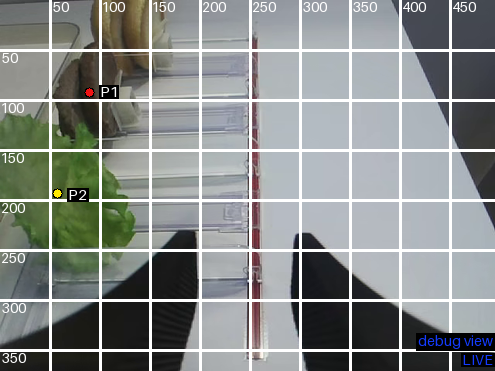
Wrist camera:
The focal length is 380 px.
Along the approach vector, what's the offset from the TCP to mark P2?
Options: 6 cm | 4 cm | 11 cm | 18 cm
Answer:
18 cm
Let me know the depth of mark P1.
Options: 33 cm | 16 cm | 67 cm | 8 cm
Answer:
33 cm
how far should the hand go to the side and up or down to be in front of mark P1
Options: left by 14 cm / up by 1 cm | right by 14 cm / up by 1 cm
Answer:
left by 14 cm / up by 1 cm
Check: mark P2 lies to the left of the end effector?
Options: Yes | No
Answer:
Yes
